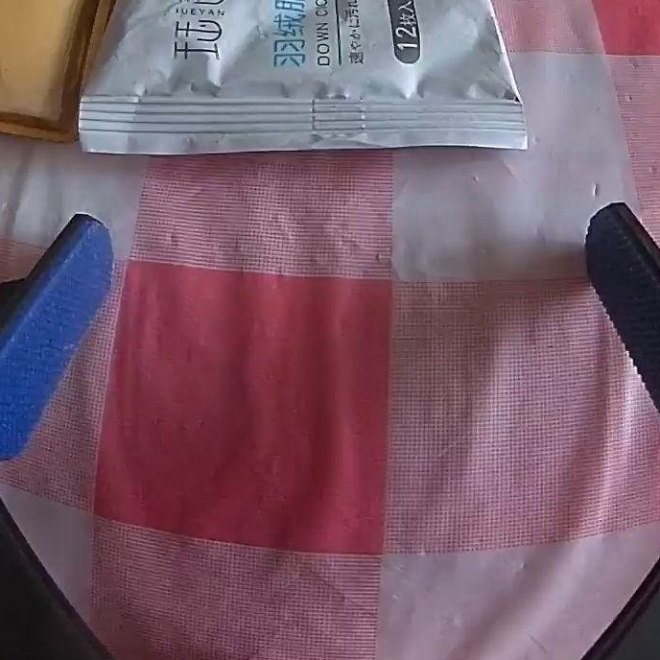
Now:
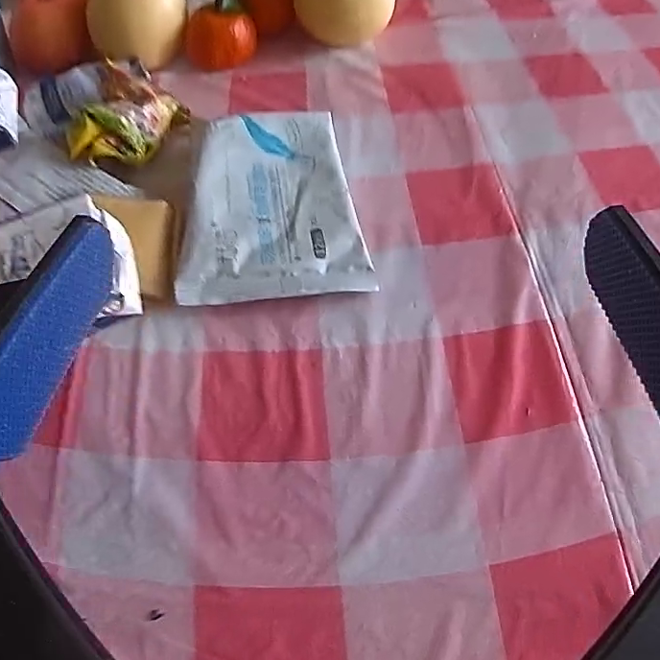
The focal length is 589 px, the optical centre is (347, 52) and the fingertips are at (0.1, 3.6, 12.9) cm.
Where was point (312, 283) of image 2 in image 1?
[384, 120]
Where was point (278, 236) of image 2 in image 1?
[317, 5]
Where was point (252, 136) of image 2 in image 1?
out of view
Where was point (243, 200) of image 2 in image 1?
out of view
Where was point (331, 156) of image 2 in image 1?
out of view
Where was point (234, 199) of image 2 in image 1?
out of view
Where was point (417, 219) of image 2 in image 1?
[595, 0]
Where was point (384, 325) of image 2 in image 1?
[534, 230]
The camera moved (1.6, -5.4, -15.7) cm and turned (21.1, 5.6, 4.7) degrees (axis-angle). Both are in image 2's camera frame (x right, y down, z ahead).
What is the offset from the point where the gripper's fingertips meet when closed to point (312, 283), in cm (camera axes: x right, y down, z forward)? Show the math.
Match in image 1: (384, 120)
Lens distortion: too large to triangulate
Depth ≈ 26.7 cm
Right of the camera ≈ -1.7 cm
Down from the camera ≈ 11.1 cm
Offset = (right, down, depth) - fingertips = (-1.7, 11.1, 26.7) - (0.1, 3.6, 12.9) = (-1.8, 7.5, 13.8) cm
Between the fingers? no
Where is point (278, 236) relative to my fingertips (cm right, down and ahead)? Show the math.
Match in image 1: (317, 5)
Lens distortion: too large to triangulate
Depth ≈ 28.7 cm
Right of the camera ≈ -3.5 cm
Down from the camera ≈ 9.3 cm
Offset = (right, down, depth) - fingertips = (-3.5, 9.3, 28.7) - (0.1, 3.6, 12.9) = (-3.6, 5.7, 15.8) cm
Between the fingers? no
